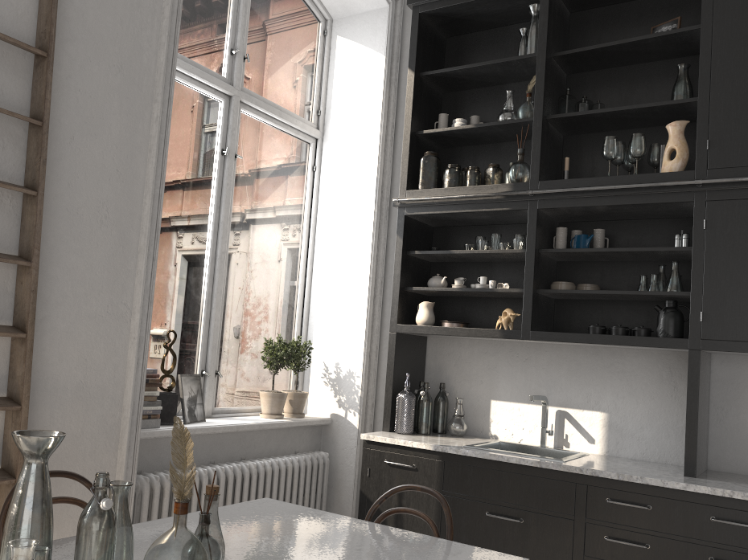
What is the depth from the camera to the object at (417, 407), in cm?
431.6
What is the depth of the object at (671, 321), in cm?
349.1
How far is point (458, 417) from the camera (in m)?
4.157
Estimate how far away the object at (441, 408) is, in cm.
430.8
